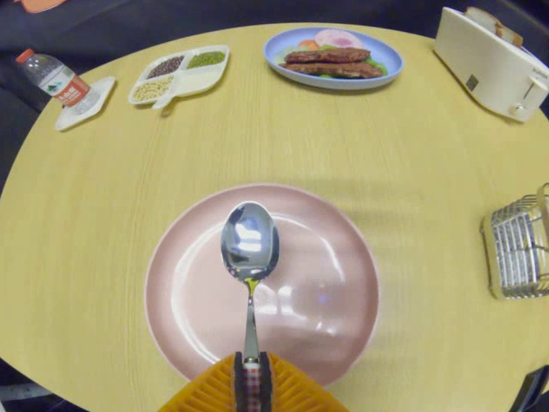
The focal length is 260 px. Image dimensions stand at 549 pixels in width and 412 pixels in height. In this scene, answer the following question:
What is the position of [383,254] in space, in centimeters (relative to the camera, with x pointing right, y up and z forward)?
(10.4, -5.0, 23.2)

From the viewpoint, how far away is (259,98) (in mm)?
333

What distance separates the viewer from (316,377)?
176 mm

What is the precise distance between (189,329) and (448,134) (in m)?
0.399

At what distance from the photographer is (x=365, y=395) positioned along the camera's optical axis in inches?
6.86

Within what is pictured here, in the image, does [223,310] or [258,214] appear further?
[223,310]

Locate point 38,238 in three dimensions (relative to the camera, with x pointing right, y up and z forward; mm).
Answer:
(-384, -39, 300)

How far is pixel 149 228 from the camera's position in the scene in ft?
0.896

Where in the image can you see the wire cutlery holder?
(528, 244)

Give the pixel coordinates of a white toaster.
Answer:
[493,62]

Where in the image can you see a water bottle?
(57,81)

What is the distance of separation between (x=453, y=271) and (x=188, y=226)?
0.267 meters

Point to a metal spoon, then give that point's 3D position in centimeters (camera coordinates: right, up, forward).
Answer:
(249, 252), at (-1.6, -3.4, 16.8)

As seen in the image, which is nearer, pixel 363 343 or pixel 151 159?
pixel 363 343

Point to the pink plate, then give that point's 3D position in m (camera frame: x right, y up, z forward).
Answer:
(189, 314), at (-0.079, -0.114, 0.217)

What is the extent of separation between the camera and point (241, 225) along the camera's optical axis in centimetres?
17.3

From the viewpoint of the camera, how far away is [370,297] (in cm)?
19.9

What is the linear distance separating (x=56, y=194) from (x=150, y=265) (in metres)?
0.289

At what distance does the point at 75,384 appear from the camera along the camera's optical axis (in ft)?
0.649

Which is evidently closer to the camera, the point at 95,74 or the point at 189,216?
the point at 189,216

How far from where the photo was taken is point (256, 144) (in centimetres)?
29.9

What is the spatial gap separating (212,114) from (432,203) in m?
0.294
